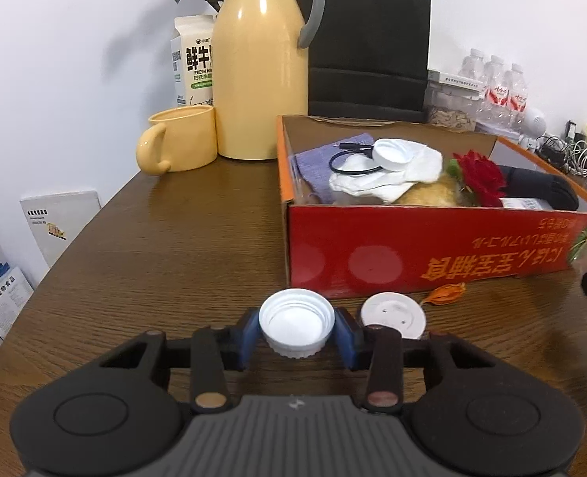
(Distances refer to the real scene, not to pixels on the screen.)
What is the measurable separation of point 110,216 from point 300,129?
0.795 ft

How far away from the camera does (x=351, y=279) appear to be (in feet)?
0.570

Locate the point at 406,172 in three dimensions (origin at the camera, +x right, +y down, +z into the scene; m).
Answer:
(0.082, -0.048, 0.200)

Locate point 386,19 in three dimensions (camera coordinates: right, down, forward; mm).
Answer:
(159, -381, 386)

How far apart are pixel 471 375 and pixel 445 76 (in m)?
0.501

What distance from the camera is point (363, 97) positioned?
0.472m

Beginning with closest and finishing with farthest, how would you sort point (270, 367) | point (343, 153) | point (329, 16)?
point (270, 367) → point (343, 153) → point (329, 16)

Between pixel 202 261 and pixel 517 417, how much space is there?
21.9 centimetres

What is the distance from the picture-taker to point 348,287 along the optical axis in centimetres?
17.8

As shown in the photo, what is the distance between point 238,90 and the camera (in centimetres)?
34.3

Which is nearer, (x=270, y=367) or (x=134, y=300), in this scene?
(x=270, y=367)

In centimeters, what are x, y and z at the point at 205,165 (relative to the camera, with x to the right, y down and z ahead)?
(-12.3, -10.2, 38.9)

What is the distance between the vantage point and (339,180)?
21.5 cm

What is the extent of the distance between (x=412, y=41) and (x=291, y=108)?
0.896ft

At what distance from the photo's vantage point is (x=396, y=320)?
16.0 centimetres

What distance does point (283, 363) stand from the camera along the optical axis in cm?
14.9

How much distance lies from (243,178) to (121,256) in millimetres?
176

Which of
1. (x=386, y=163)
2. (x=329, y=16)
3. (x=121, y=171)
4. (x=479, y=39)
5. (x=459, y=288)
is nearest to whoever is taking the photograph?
(x=459, y=288)

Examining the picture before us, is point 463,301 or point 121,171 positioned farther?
point 121,171

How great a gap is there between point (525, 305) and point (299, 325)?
7.08 inches

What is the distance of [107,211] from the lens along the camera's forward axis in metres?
0.294

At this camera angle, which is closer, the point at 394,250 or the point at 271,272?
the point at 394,250

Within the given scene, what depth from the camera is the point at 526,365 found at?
130 mm
